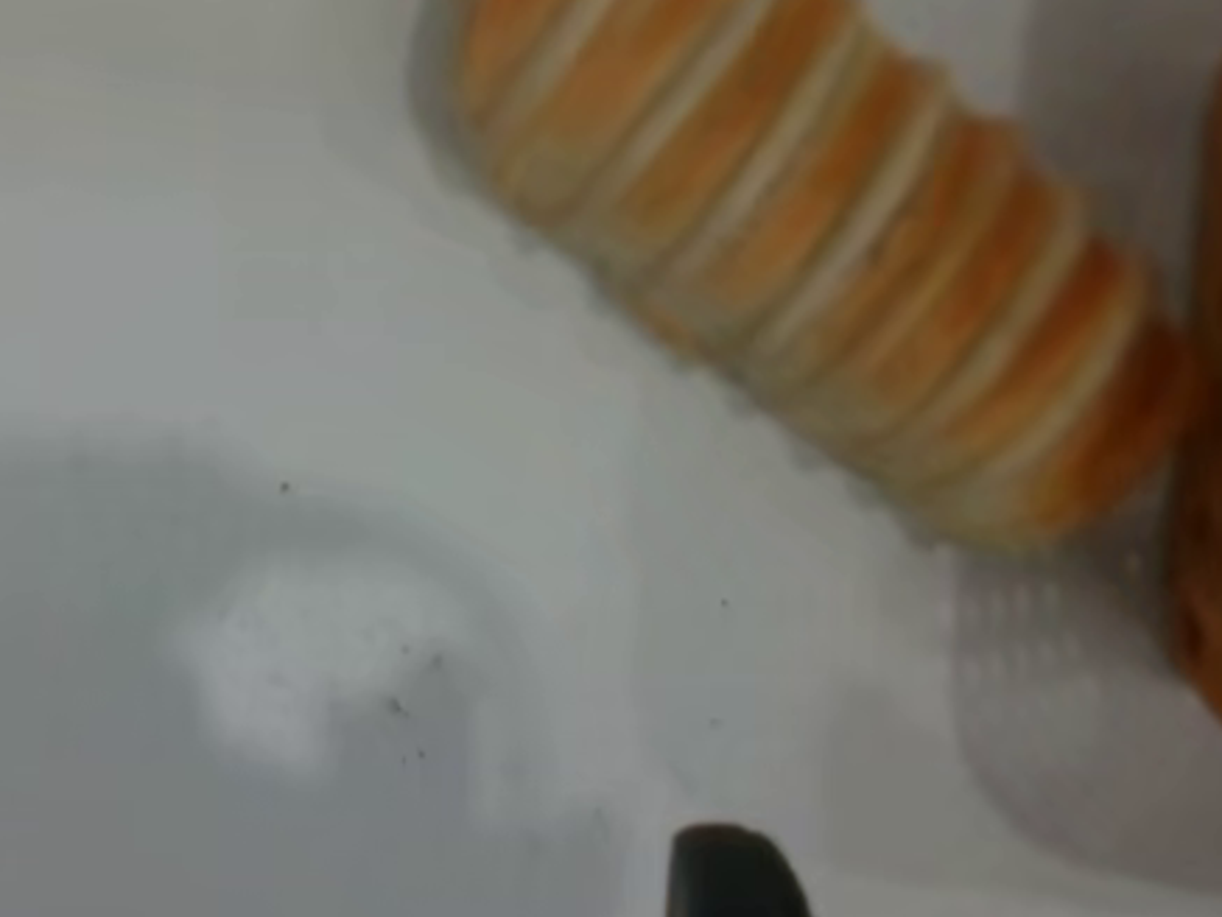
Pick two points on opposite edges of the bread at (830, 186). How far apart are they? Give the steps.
Physical span: about 5.5 cm
Edge pixels: (685, 354), (932, 68)
Apparent span = sqrt((932 - 685)^2 + (354 - 68)^2) = 378 px
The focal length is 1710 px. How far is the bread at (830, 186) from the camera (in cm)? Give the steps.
Depth = focal length * physical span / apparent span = 1710 * 5.5 / 378 = 24.9 cm
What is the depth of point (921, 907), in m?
0.280
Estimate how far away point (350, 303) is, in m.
0.271
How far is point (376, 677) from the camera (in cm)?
26.4
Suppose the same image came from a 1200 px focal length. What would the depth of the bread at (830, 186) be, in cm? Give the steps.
Depth = focal length * physical span / apparent span = 1200 * 5.5 / 378 = 17.5 cm
